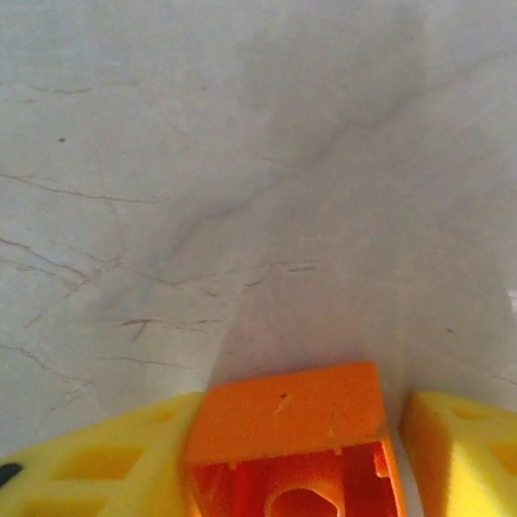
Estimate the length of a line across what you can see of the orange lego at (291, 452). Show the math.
Real span ≈ 3.3 cm
Opposite edges: (184, 469), (389, 438)
Span in the image = sqrt((389 - 184)^2 + (469 - 438)^2) = 207 px
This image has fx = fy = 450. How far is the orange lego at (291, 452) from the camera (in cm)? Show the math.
Distance from the camera = focal length * real span / span in the image = 450 * 3.3 / 207 = 7.2 cm
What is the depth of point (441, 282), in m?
0.078
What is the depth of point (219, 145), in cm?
7.2
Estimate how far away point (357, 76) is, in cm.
6.8
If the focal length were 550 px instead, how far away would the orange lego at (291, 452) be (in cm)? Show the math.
Distance from the camera = focal length * real span / span in the image = 550 * 3.3 / 207 = 8.8 cm
